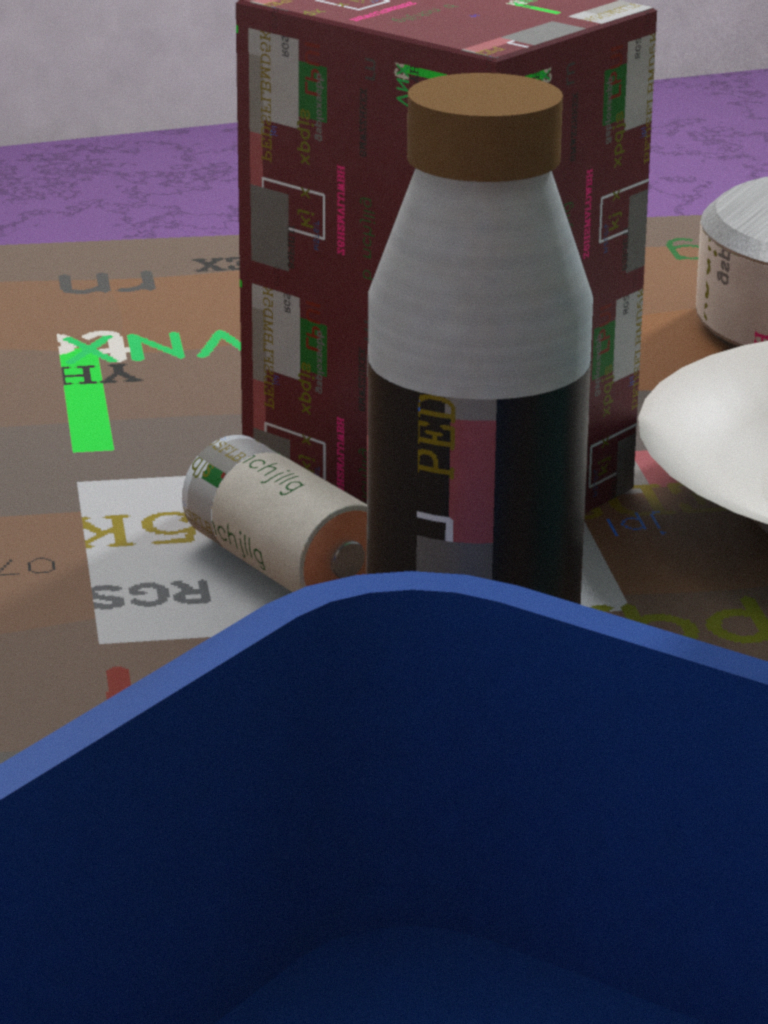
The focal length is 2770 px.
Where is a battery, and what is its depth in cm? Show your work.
Pixel: (275, 514)
Edge pixels: (251, 565), (306, 470)
Apparent size = √((306 − 251)² + (565 − 470)²) = 110 px
True size ≈ 2.5 cm
Depth = focal length × true size / apparent size = 2770 × 2.5 / 110 = 63.0 cm
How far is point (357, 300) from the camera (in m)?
0.65
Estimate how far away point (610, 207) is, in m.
0.65
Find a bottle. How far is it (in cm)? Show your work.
Pixel: (480, 347)
Edge pixels: (368, 333), (590, 340)
Apparent size = √((590 − 368)² + (340 − 333)²) = 222 px
True size ≈ 4.4 cm
Depth = focal length × true size / apparent size = 2770 × 4.4 / 222 = 54.9 cm
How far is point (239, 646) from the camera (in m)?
0.46
